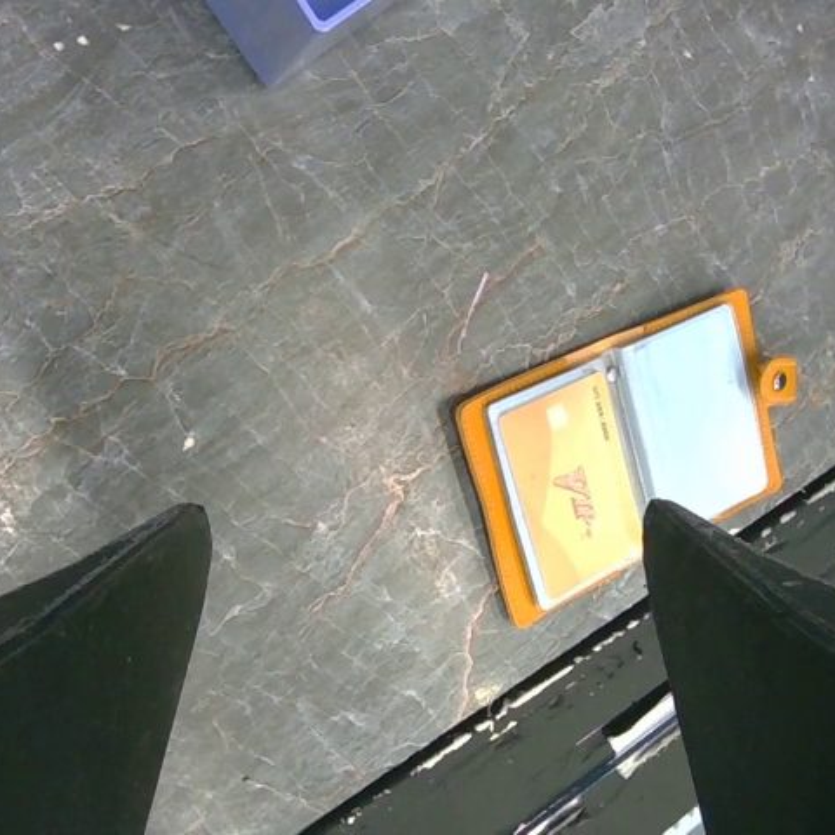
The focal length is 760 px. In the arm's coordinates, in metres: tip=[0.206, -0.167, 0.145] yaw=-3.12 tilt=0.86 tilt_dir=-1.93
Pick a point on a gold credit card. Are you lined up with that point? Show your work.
Gold credit card: pixel (561, 439)
Where the gripper would land if lowered vertically: (275, 438)
Offset right in the image ≈ 0.116 m
Offset up in the image ≈ -0.007 m
Image right, in the arm's axes = (cos(yaw), sin(yaw)) = (cos(-3.12), sin(-3.12)) = (-1.000, -0.022)
Image up, in the arm's axes = (-sin(yaw), cos(yaw)) = (0.022, -1.000)
Move = offset right × image right + offset up × image up = 0.116 × (-1.000, -0.022) + (-0.007) × (0.022, -1.000) = (-0.116, 0.004) m
New position = tip + move = (0.206, -0.167) + (-0.116, 0.004) = (0.090, -0.163) m
Distance to move = √((-0.116)² + 0.004²) = 0.116 m
Lined up (within 0.02 m)? 0.116 ≥ 0.02, so no
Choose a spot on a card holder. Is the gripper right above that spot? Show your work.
Card holder: pixel (628, 425)
Where the gripper would land if lowered vertically: (275, 438)
Offset right in the image ≈ 0.153 m
Offset up in the image ≈ -0.002 m
Image right, in the arm's axes = (cos(yaw), sin(yaw)) = (cos(-3.12), sin(-3.12)) = (-1.000, -0.022)
Image up, in the arm's axes = (-sin(yaw), cos(yaw)) = (0.022, -1.000)
Move = offset right × image right + offset up × image up = 0.153 × (-1.000, -0.022) + (-0.002) × (0.022, -1.000) = (-0.153, -0.001) m
New position = tip + move = (0.206, -0.167) + (-0.153, -0.001) = (0.053, -0.168) m
Distance to move = √((-0.153)² + (-0.001)²) = 0.153 m
Lined up (within 0.02 m)? 0.153 ≥ 0.02, so no
